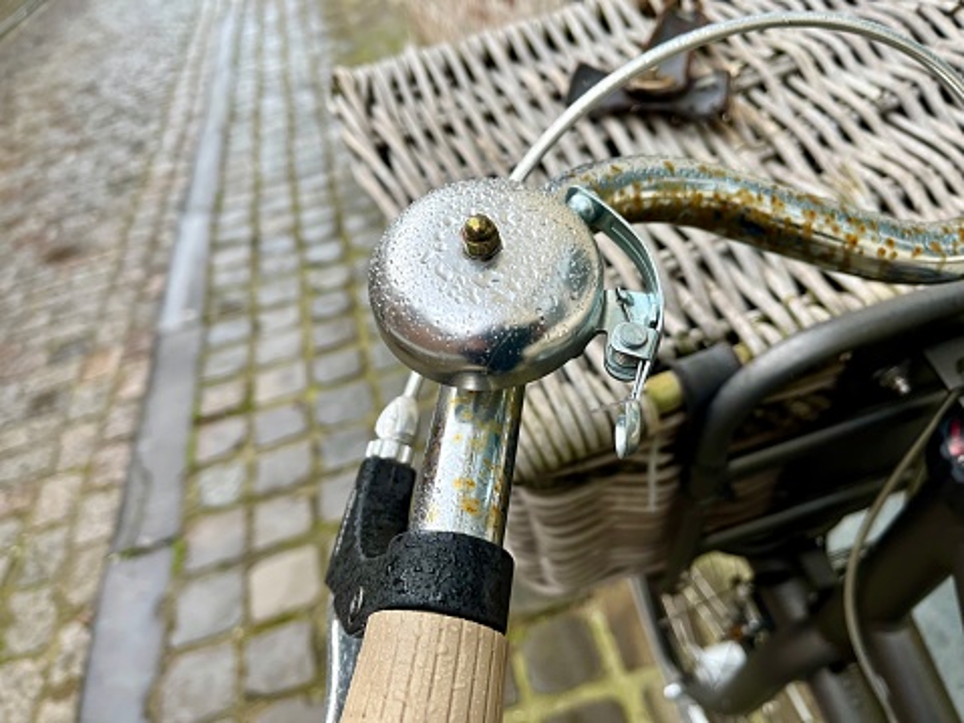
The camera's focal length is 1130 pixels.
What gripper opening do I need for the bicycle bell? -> Around 2.0 in.
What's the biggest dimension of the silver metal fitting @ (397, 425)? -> Around 1.0 in.
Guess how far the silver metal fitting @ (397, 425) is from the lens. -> Around 13.0 in.
